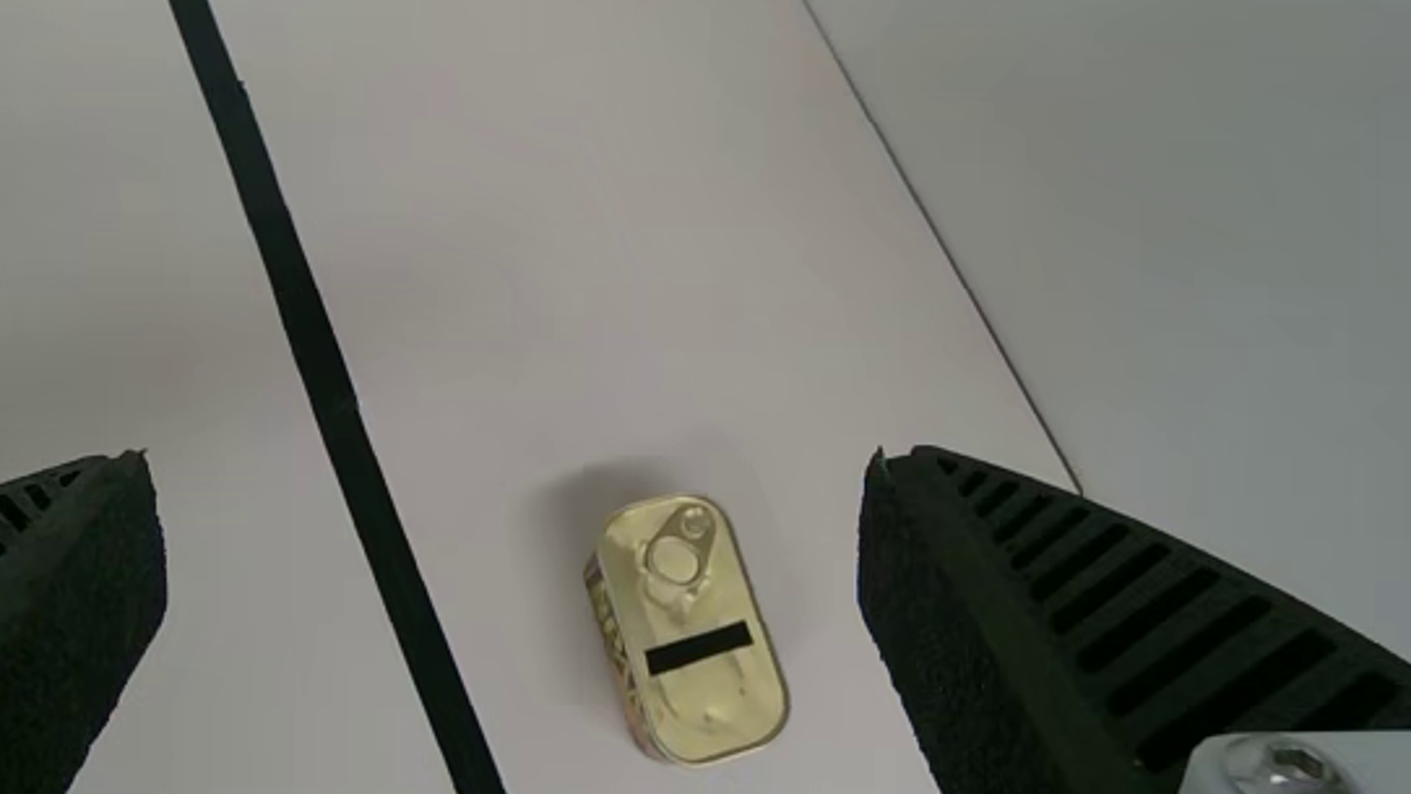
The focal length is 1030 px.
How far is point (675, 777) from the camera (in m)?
0.416
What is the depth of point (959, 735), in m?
0.088
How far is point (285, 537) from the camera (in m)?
0.426
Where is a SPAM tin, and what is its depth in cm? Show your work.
Pixel: (717, 693)
Endpoints: (640, 504), (724, 758)
Span in pixels = sqrt((724 - 640)**2 + (758 - 504)**2) = 268 px
Physical span ~ 10.0 cm
Distance = focal length * physical span / span in pixels = 1030 * 10.0 / 268 = 38.4 cm
